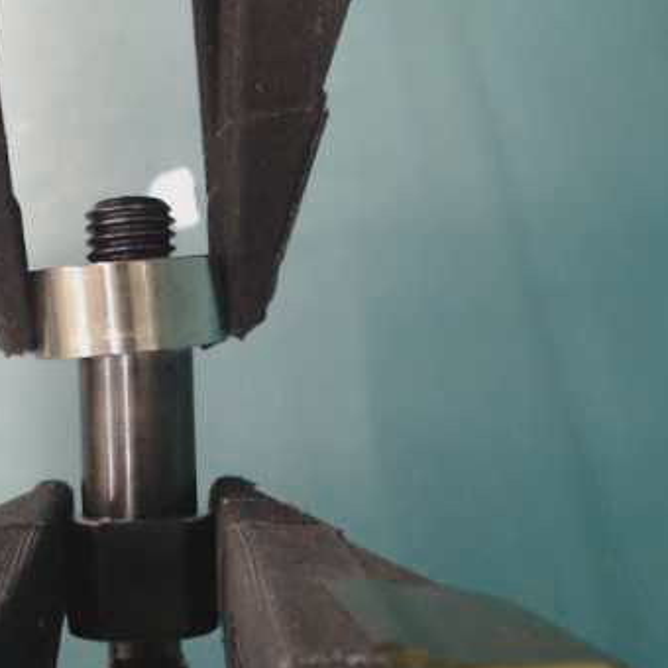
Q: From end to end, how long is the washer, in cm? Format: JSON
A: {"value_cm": 2.2}
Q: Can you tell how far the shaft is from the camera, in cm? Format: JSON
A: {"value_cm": 15.8}
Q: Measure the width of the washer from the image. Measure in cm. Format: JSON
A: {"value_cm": 1.1}
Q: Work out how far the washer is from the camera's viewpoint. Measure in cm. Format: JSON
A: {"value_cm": 15.5}
